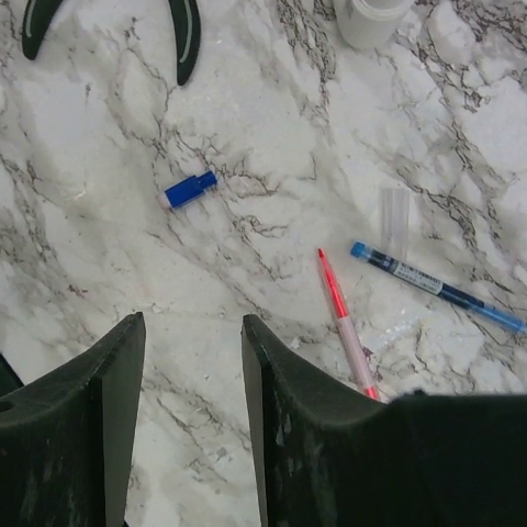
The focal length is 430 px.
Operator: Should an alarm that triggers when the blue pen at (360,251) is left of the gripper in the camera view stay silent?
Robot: Yes
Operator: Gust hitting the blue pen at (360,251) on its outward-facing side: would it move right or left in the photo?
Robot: Left
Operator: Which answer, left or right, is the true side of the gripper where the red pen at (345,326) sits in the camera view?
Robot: Right
